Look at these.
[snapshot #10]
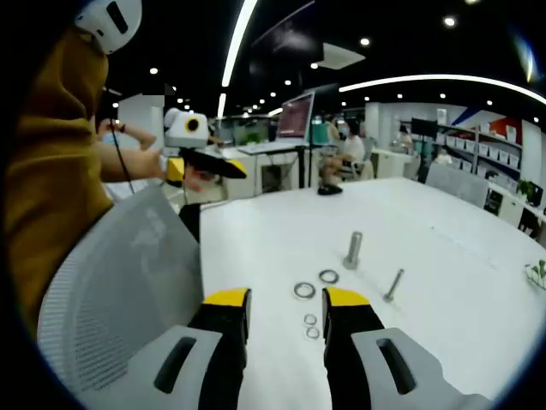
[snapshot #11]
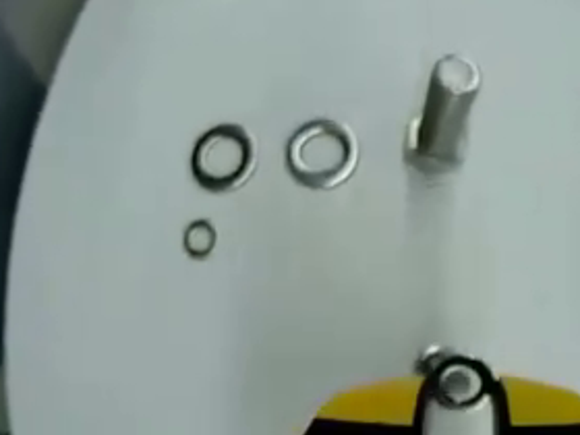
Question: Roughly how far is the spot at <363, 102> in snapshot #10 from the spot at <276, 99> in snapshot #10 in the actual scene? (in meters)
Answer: 2.13

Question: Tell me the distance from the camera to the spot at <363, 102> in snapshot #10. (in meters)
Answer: 3.51

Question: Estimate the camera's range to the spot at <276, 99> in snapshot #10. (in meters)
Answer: 3.44

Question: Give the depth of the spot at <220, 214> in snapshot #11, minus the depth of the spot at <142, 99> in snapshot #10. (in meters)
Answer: -1.55

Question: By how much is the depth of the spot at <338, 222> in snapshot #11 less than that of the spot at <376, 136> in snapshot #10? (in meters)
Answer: 3.43

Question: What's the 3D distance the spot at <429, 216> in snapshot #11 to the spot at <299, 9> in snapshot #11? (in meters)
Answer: 0.14

